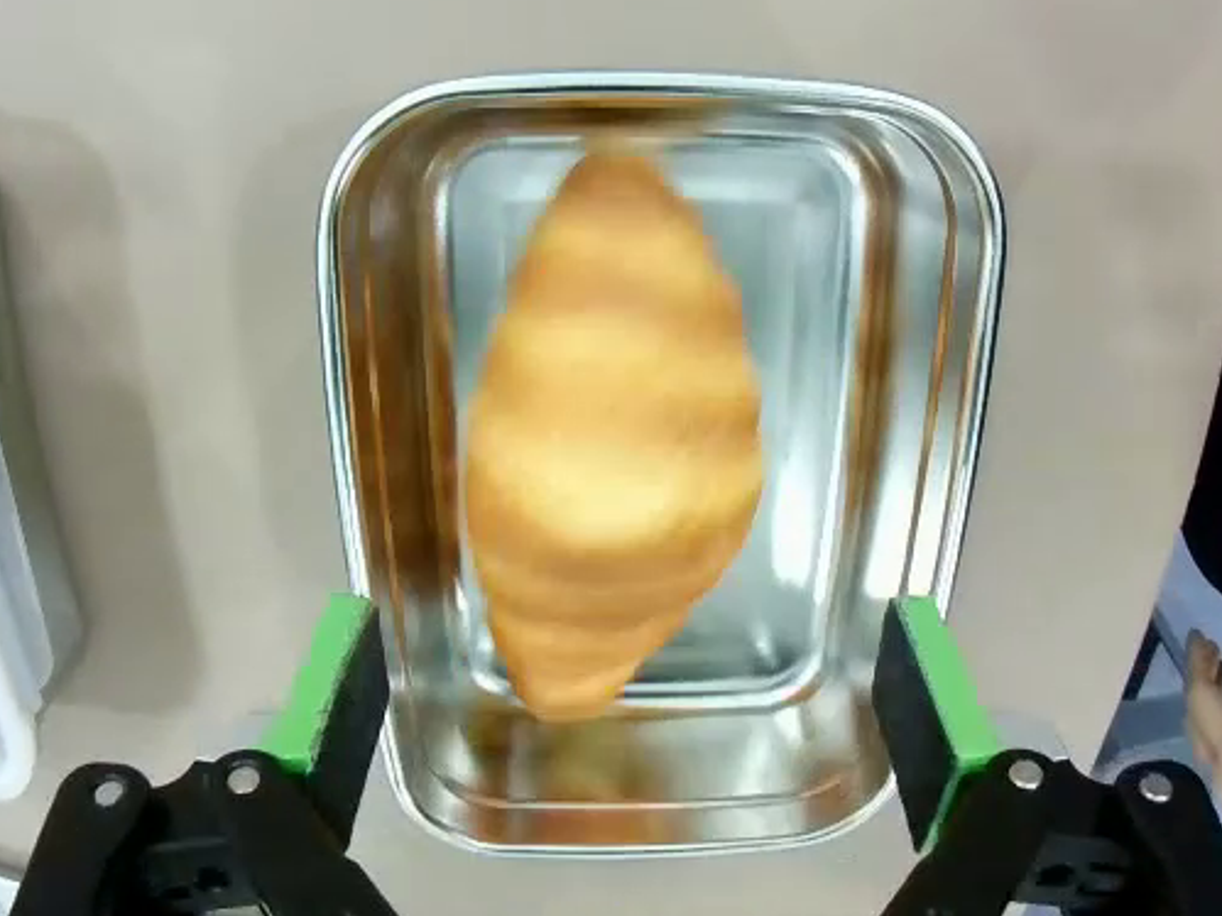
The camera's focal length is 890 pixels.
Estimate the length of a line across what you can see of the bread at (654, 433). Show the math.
Real size: about 6.2 cm
Edge pixels: (467, 441), (761, 429)
Size in the image = sqrt((761 - 467)^2 + (441 - 429)^2) = 294 px
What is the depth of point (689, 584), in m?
0.189
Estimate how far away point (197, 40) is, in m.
0.190
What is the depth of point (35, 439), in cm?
22.2
